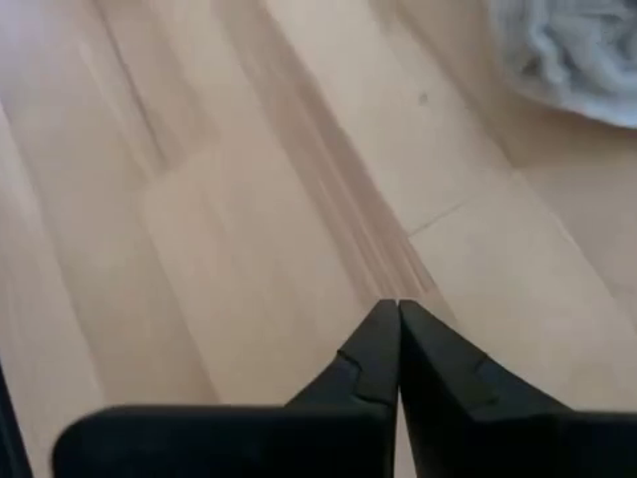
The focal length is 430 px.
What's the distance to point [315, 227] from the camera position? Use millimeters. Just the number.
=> 172
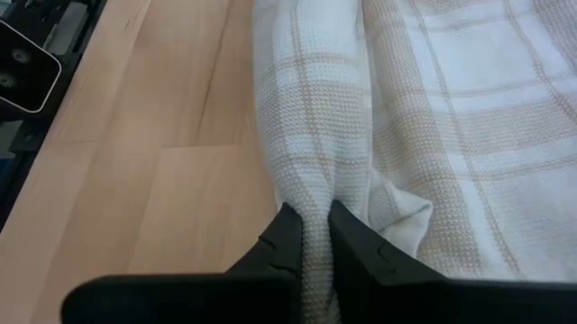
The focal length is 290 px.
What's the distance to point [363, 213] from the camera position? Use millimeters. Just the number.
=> 107
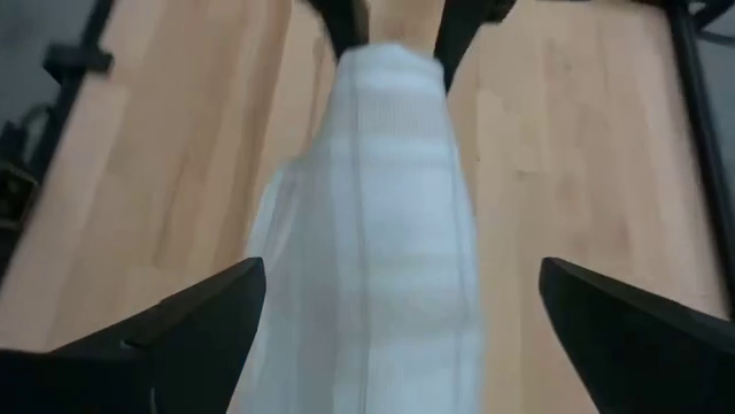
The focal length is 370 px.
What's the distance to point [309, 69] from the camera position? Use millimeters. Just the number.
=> 432
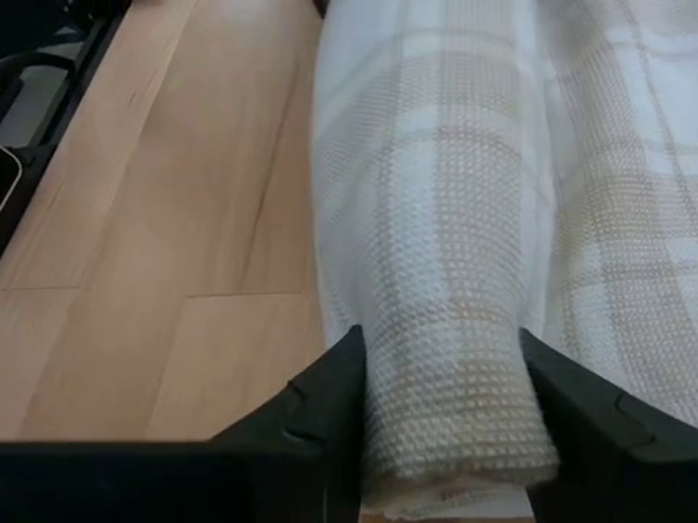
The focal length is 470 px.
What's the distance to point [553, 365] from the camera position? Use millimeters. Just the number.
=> 81
